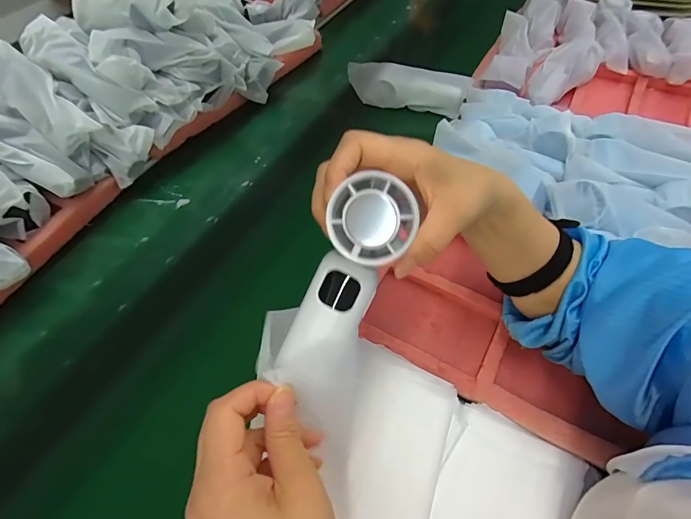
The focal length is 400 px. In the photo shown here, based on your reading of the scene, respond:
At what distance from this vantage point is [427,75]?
0.677 meters

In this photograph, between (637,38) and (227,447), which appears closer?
(227,447)

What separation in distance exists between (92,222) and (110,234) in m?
0.038

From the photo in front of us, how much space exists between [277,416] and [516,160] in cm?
44.5

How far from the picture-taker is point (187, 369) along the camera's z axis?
53.9 centimetres

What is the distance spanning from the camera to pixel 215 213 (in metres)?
0.588

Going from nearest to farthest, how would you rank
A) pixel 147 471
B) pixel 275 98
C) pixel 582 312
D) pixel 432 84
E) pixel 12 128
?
1. pixel 582 312
2. pixel 147 471
3. pixel 12 128
4. pixel 432 84
5. pixel 275 98

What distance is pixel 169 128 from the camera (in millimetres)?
621

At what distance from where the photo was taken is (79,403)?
472 mm

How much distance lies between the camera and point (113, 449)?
1.542 ft

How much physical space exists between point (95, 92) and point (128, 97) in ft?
0.145

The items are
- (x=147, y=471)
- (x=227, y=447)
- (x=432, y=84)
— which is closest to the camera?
(x=227, y=447)

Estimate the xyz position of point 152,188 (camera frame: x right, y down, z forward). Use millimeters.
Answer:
(-297, -109, 623)

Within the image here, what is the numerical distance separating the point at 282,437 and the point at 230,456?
0.104ft

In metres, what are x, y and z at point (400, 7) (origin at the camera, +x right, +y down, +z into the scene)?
(0.163, -0.734, 1.146)

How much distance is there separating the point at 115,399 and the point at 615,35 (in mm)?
975

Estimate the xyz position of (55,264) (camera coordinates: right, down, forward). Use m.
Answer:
(-0.388, 0.007, 0.548)

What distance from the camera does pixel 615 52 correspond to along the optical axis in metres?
0.668

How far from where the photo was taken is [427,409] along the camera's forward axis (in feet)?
1.194

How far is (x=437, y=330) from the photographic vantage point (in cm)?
43.9

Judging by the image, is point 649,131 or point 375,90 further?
point 375,90

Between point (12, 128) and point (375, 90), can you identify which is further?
point (375, 90)

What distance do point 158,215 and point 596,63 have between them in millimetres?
755
